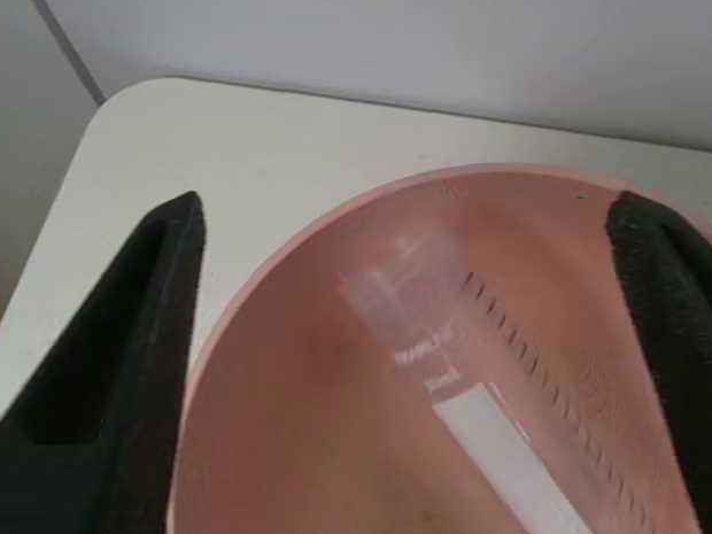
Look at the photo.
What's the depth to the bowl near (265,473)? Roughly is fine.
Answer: Around 19 cm
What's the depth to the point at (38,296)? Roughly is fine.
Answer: Around 27 cm
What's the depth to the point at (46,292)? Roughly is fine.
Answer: Around 27 cm
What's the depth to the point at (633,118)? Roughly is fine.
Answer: Around 26 cm
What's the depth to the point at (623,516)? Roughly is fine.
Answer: Around 20 cm
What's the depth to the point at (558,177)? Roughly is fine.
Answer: Around 18 cm
